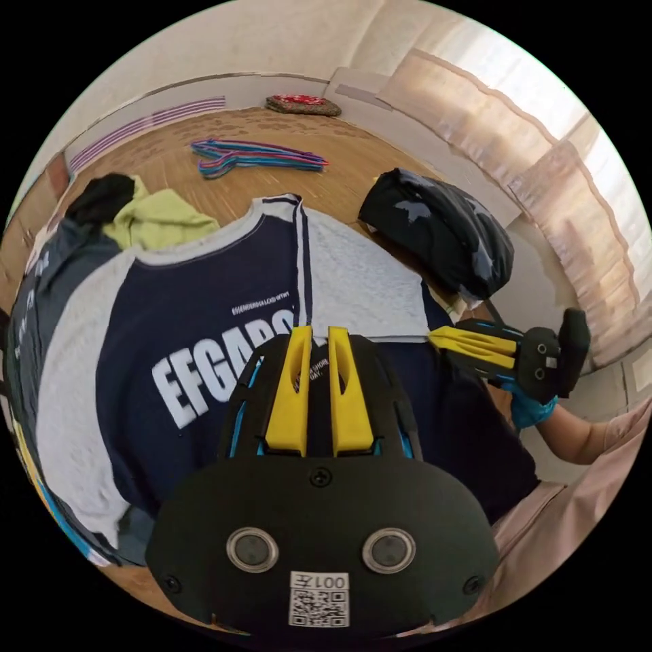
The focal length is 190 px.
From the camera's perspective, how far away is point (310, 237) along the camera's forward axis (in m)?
0.316

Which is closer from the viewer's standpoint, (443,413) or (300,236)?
(443,413)

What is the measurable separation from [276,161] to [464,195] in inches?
20.36

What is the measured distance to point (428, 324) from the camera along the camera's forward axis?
0.312 m

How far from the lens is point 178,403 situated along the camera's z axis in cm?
15.0

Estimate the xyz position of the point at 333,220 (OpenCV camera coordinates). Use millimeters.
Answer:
(9, -226, 355)

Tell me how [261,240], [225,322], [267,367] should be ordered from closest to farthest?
[267,367] < [225,322] < [261,240]

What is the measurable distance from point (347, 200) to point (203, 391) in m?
0.517

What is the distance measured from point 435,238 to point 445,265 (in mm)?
55

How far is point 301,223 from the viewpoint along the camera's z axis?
12.68 inches

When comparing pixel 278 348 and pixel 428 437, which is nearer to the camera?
pixel 278 348

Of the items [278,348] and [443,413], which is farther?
[443,413]

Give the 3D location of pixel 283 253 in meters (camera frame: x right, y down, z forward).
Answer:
(-0.071, -0.121, 0.282)

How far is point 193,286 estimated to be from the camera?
0.669ft

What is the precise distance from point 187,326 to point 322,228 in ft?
0.943

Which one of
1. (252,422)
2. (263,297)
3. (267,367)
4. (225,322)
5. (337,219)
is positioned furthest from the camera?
(337,219)

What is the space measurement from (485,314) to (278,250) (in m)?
1.915

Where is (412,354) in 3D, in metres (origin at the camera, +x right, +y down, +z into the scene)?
(0.126, 0.037, 0.270)

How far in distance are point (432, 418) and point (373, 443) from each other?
24.4 cm

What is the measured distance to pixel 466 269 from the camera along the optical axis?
291mm

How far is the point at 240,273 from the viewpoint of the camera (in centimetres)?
24.0

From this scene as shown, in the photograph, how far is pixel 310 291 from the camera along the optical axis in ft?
0.870

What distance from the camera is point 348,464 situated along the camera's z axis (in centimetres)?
5.0
